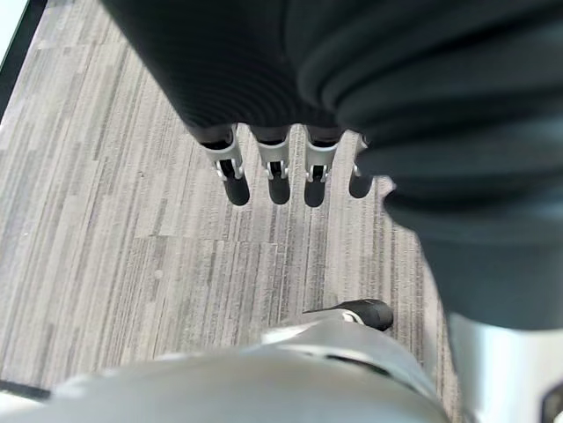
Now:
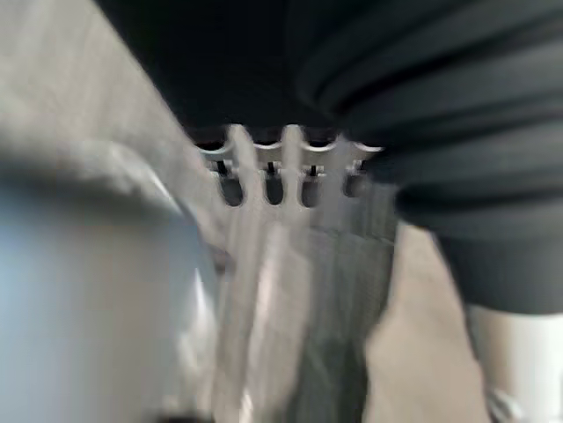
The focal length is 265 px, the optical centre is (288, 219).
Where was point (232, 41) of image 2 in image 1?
on the gripper
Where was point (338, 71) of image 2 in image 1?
on the gripper
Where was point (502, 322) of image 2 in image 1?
on the gripper
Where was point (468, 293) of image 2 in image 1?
on the gripper
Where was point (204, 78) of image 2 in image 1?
on the gripper
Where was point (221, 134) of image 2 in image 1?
on the gripper
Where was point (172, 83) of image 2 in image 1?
on the gripper
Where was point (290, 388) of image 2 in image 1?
out of view
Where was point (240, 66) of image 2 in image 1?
on the gripper
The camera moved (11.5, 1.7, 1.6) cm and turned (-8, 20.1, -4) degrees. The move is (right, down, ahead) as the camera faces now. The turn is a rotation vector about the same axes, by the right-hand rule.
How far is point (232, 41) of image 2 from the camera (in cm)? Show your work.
In image 1: it moves with the camera, so can't triangulate
Depth by eye ≈ 6.0 cm
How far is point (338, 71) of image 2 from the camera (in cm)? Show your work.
In image 1: it moves with the camera, so can't triangulate
Depth by eye ≈ 5.8 cm
